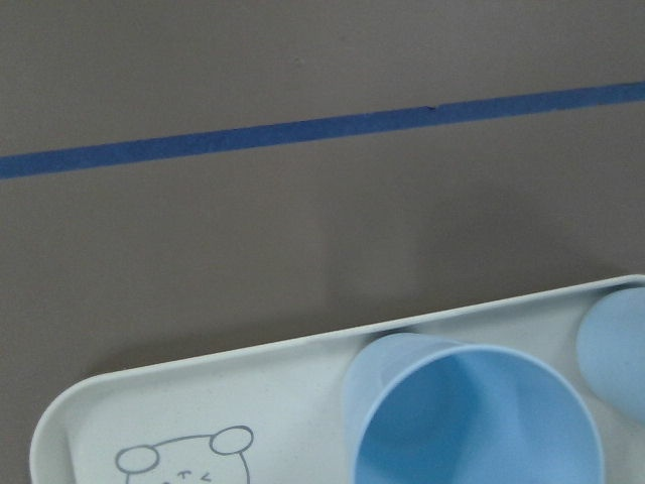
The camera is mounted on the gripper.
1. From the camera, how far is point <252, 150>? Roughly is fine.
About 0.22 meters from the camera.
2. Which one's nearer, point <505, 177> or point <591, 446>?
I'd say point <591, 446>.
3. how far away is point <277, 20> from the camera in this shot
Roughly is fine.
That's 0.22 meters.
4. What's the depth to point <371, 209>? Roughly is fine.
Point <371, 209> sits about 0.22 meters away.
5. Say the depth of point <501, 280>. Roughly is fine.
It's 0.23 meters away.
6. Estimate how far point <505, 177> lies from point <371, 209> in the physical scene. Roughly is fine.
Approximately 0.07 meters.
